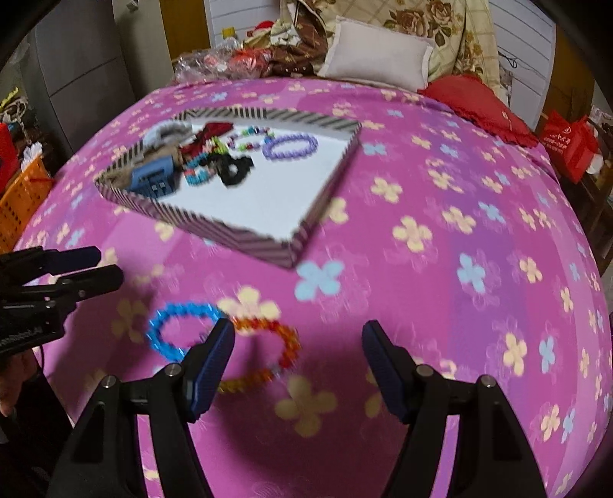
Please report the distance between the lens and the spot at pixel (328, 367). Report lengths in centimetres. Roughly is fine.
14 centimetres.
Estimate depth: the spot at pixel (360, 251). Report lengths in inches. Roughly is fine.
8 inches.
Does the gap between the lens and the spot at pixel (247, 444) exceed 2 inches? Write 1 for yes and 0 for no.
1
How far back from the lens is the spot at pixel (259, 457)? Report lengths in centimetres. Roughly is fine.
11 centimetres.
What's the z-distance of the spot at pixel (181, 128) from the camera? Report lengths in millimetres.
310 millimetres.
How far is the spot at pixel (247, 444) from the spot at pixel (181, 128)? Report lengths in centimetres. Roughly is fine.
42 centimetres.
